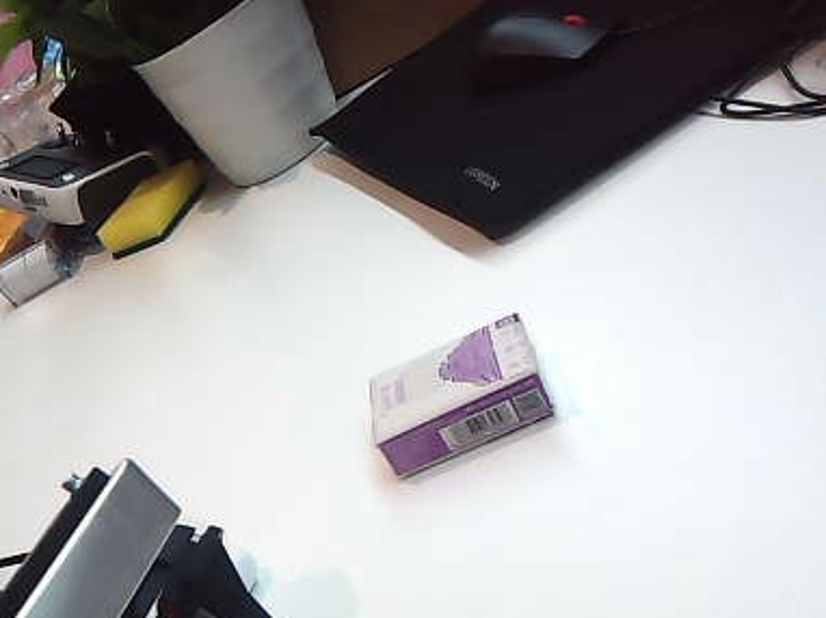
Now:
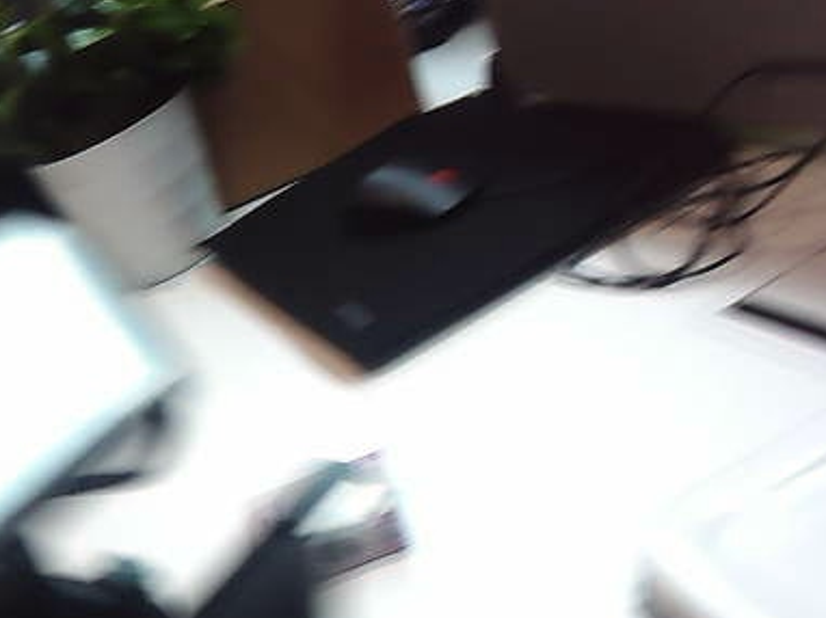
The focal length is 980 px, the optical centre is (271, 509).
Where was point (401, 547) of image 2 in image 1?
[550, 413]
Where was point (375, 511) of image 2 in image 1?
[514, 377]
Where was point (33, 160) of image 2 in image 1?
[135, 61]
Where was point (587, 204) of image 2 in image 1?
[745, 26]
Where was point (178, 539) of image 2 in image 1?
[296, 428]
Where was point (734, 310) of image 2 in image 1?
out of view
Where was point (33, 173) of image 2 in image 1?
[135, 75]
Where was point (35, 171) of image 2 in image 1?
[136, 72]
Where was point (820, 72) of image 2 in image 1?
out of view
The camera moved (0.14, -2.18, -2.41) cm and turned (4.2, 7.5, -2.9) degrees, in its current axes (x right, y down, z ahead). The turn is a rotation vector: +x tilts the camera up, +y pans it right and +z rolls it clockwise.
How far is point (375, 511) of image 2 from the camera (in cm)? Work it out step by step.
Same point in image 1: (514, 377)
Lens distortion: small
With the camera's turn undone = (514, 377) rotated by (-4.2, -7.5, 2.9) degrees = (385, 461)
Shift in y = 461 - 511 = -50 px
Pixels from centre = 461 - 509 = -48 px
Depth = (focal length * move down - pixels from centre * move ahead) / shift = (980 * (-2.18) - (-48) * (-2.41)) / (-50) = (-2136.4 - 115.68) / (-50) = -2252.08 / (-50) = 45.0 cm
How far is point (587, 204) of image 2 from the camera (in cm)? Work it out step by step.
Same point in image 1: (745, 26)
Lens distortion: small
With the camera's turn undone = (745, 26) rotated by (-4.2, -7.5, 2.9) degrees = (603, 154)
Shift in y = 154 - 204 = -50 px
Pixels from centre = 154 - 509 = -355 px
Depth = (focal length * move down - pixels from centre * move ahead) / shift = (980 * (-2.18) - (-355) * (-2.41)) / (-50) = (-2136.4 - 855.55) / (-50) = -2991.95 / (-50) = 59.8 cm
